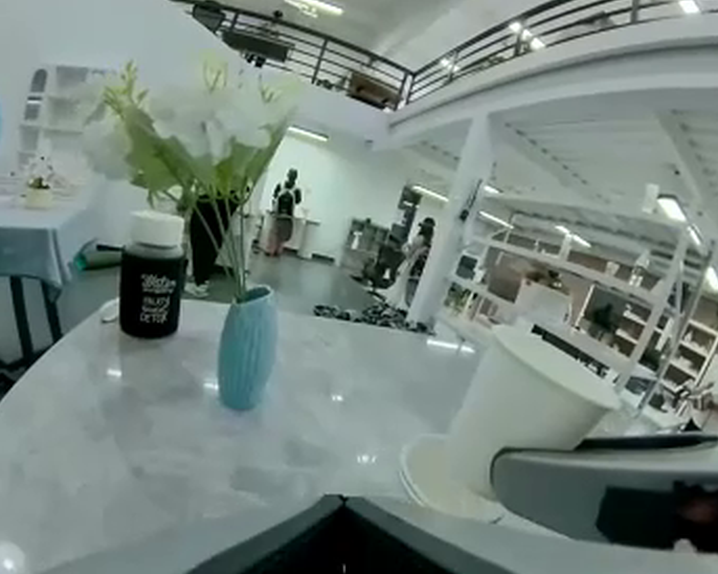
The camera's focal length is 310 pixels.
Prompt: how far apart the dark jar at (149, 279) and the point at (532, 407)
No need to be exact. Use a full sentence.
Response: Measured point to point, the dark jar at (149, 279) and the point at (532, 407) are 405mm apart.

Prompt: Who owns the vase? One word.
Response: Unknown

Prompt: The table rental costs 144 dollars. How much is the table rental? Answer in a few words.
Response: 144 dollars

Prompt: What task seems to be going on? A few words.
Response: Handling a white cup

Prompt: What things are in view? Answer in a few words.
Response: Flowers, vase, dark bottle, white cup, tables, shelves, railing

